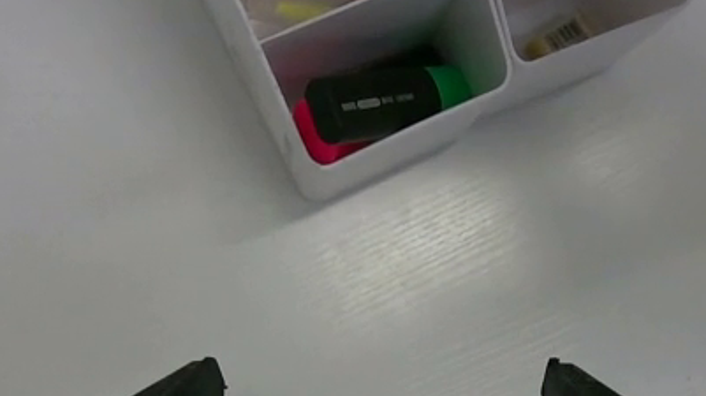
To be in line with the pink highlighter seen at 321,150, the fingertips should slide 3 centimetres left.
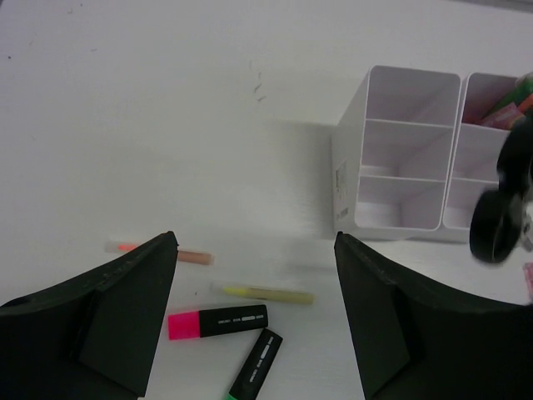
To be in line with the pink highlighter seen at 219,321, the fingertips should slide 5 centimetres left.
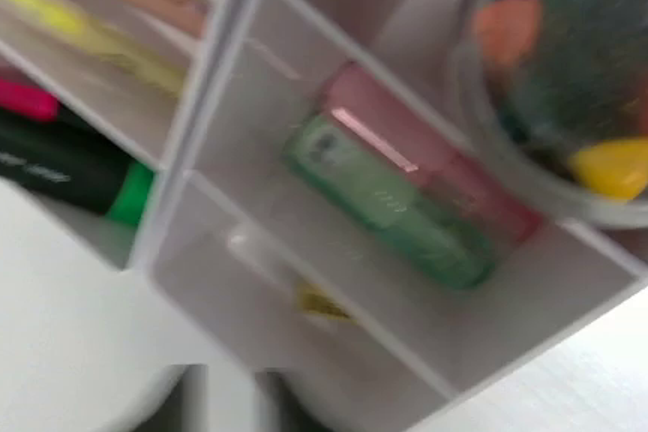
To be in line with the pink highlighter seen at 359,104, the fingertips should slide 4 centimetres right.
